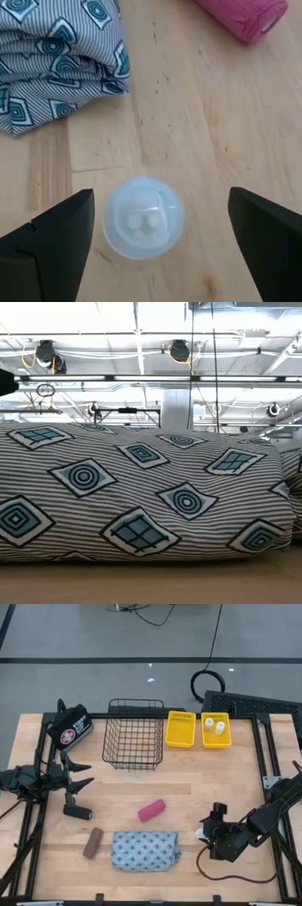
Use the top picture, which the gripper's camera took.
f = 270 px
<question>Please tell me how far I should go up or down in the gripper's own frame to center on the small white bottle @ column 144, row 217.</question>
<answer>0.4cm down</answer>
<question>Give the horizontal offset in the image from the fingertips to the small white bottle @ column 144, row 217.</question>
<answer>0.7cm left</answer>
